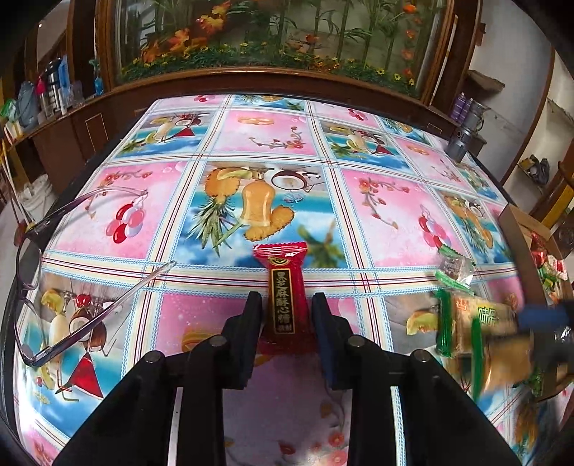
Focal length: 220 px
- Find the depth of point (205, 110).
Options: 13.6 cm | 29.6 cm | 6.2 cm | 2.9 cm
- 29.6 cm
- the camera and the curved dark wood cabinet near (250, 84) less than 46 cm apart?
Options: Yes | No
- No
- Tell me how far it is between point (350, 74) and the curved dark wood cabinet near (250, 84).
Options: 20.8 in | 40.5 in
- 20.8 in
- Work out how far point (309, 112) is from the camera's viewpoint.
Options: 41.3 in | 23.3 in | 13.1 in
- 13.1 in
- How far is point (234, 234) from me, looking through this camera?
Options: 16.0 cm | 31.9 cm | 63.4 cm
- 16.0 cm
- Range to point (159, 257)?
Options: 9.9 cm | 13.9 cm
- 13.9 cm
